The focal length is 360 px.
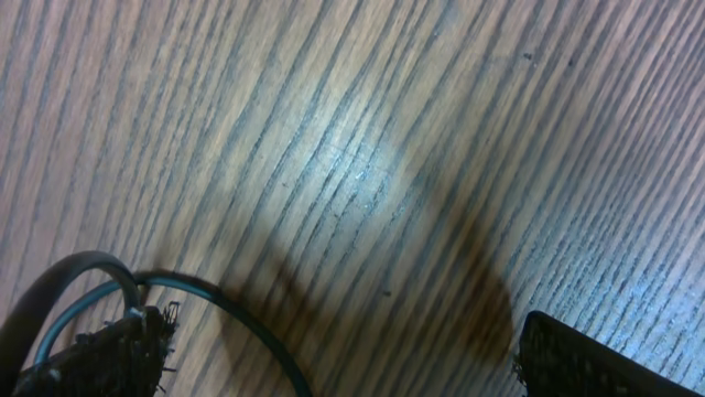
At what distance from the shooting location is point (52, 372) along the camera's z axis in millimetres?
61

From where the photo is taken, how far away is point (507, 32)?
0.329ft

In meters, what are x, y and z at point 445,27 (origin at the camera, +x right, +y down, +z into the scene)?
(0.028, -0.049, 0.103)

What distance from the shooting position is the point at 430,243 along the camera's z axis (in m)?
0.107

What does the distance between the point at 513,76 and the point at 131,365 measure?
4.71 inches

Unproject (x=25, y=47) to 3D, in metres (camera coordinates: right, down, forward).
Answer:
(-0.120, -0.055, 0.131)

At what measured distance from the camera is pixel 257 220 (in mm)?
118

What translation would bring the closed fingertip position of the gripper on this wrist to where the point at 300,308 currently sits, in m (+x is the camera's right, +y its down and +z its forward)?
(-0.016, 0.001, 0.021)

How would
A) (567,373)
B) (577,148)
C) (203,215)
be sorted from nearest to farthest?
(567,373) < (577,148) < (203,215)

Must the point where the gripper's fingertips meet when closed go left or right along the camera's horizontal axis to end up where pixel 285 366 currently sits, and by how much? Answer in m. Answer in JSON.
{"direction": "left", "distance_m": 0.021}

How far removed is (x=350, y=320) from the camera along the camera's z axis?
113 millimetres

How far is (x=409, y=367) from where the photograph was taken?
0.110 meters

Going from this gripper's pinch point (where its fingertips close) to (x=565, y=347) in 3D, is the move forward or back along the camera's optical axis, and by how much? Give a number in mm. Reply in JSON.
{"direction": "back", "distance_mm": 19}

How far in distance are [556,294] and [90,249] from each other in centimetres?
15.7

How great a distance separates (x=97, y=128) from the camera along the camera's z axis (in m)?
0.127

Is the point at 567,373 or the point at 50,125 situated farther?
the point at 50,125

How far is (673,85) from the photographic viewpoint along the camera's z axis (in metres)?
0.093

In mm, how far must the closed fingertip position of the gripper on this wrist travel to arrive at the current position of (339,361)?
27

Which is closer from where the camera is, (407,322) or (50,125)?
(407,322)

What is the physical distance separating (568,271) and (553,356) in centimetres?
3.0

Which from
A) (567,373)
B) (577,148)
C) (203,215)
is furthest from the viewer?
(203,215)

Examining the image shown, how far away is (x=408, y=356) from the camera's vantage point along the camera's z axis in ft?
0.362

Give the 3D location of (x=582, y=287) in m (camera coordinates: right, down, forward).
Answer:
(0.066, 0.026, 0.100)

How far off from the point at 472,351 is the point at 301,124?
0.087 metres

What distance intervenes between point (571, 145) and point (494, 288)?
0.046 m

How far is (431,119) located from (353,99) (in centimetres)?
2.4

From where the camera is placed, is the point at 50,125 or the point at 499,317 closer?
the point at 499,317
